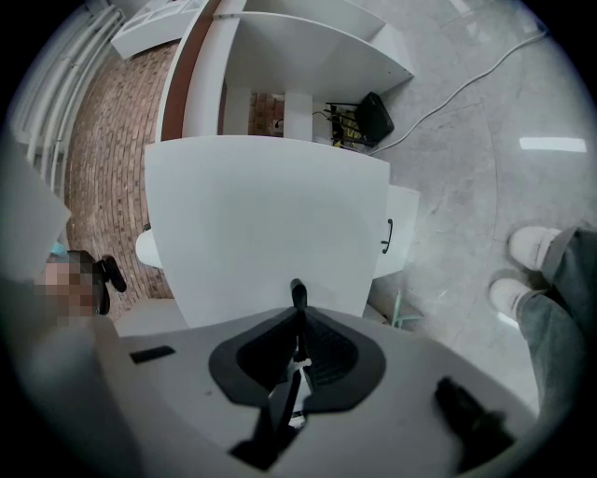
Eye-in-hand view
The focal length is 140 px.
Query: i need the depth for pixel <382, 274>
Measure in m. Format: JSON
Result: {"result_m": 0.465}
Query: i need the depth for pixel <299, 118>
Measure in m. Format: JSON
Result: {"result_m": 0.603}
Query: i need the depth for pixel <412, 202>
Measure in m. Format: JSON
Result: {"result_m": 0.416}
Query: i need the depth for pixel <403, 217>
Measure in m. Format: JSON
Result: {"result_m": 0.419}
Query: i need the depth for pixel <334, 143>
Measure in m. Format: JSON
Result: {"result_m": 0.815}
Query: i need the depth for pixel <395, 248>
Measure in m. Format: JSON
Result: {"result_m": 0.448}
